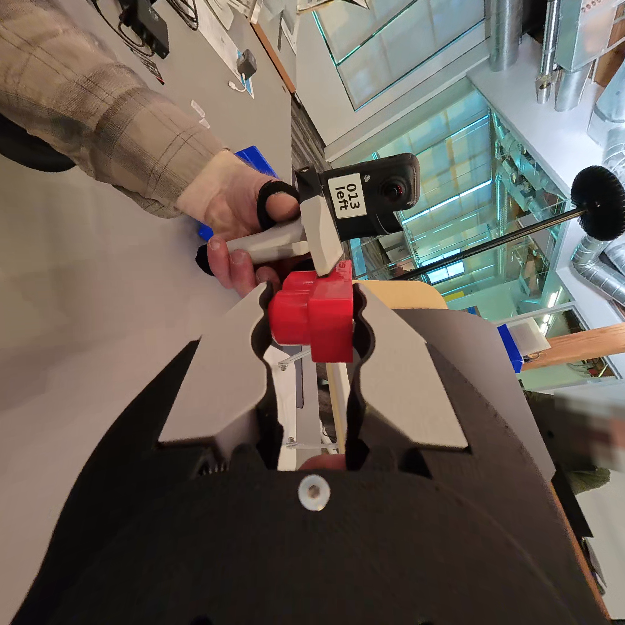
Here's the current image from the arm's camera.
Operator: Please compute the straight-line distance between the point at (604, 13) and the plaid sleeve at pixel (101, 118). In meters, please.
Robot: 4.097 meters
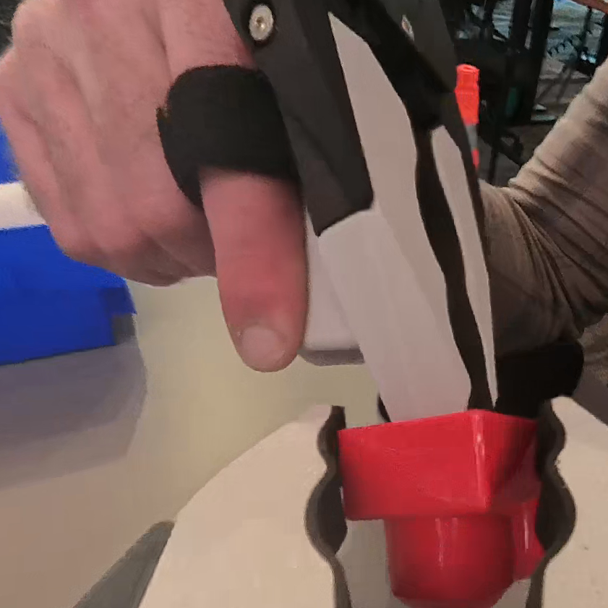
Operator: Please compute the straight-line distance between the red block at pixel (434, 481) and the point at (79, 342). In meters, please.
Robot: 0.416 meters
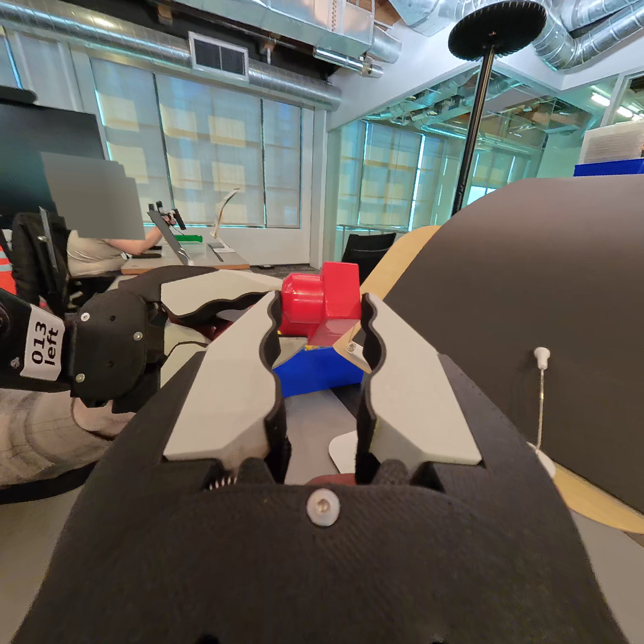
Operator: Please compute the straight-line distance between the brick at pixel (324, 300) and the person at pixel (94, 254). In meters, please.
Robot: 2.381 meters
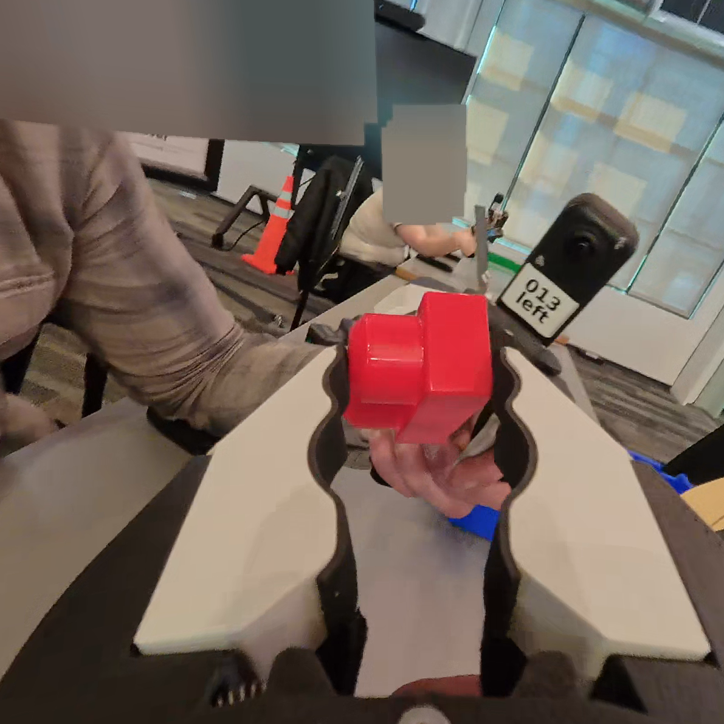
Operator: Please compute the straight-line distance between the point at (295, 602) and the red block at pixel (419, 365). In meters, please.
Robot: 0.083 meters
